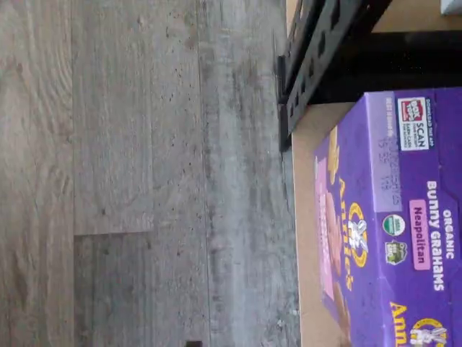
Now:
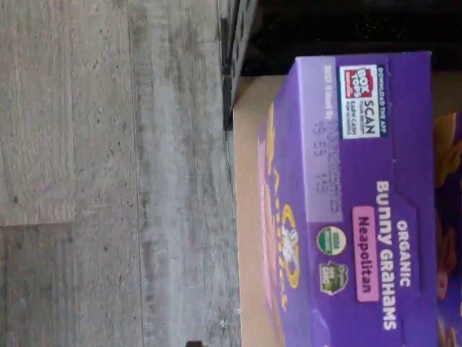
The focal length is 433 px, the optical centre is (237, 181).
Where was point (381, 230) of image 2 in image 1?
[431, 217]
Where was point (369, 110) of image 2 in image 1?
[420, 129]
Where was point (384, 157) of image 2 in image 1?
[432, 164]
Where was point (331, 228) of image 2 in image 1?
[393, 216]
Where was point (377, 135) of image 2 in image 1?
[427, 148]
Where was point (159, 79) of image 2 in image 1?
[224, 108]
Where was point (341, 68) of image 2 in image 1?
[399, 100]
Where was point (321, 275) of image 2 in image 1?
[386, 250]
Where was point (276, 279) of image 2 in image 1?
[341, 267]
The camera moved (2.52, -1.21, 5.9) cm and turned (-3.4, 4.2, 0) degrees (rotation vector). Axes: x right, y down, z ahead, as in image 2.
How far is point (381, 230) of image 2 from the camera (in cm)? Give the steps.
In image 1: (431, 217)
Lens distortion: small
Corrected for the turn = (431, 217) rotated by (3.4, -4.2, 0) degrees = (393, 191)
Disparity in y = 191 - 230 = -39 px
Pixels from centre = 191 - 181 = 10 px
Depth = (focal length · move down - pixels from centre · move ahead) / disparity = (433 · (-1.21) - 10 · 5.9) / (-39) = (-523.93 - 59) / (-39) = -582.93 / (-39) = 14.9 cm
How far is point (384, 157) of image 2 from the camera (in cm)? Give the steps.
In image 1: (432, 164)
Lens distortion: small
Corrected for the turn = (432, 164) rotated by (3.4, -4.2, 0) degrees = (396, 139)
Disparity in y = 139 - 157 = -18 px
Pixels from centre = 139 - 181 = -42 px
Depth = (focal length · move down - pixels from centre · move ahead) / disparity = (433 · (-1.21) - (-42) · 5.9) / (-18) = (-523.93 - (-247.8)) / (-18) = -276.13 / (-18) = 15.3 cm
